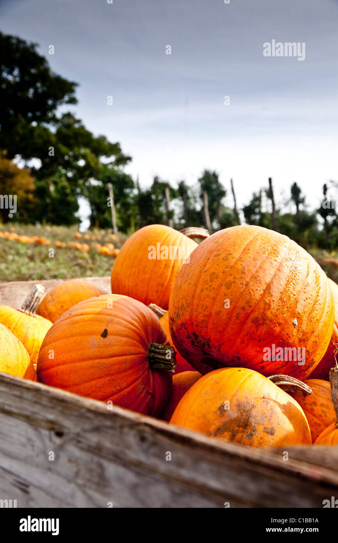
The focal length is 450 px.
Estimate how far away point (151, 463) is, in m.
0.480
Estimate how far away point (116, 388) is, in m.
0.820
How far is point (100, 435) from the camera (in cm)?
51.2
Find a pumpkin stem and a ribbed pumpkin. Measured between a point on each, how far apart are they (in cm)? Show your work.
Pumpkin stem: at (291, 384), depth ≈ 76.3 cm
Ribbed pumpkin: at (251, 304), depth ≈ 79.0 cm
Gap across the image ≈ 14.8 cm
Depth gap = 79.0 − 76.3 = 2.7 cm
Distance = √(gap across the image² + depth gap²) = √(14.8² + 2.7²) = 15.0 cm
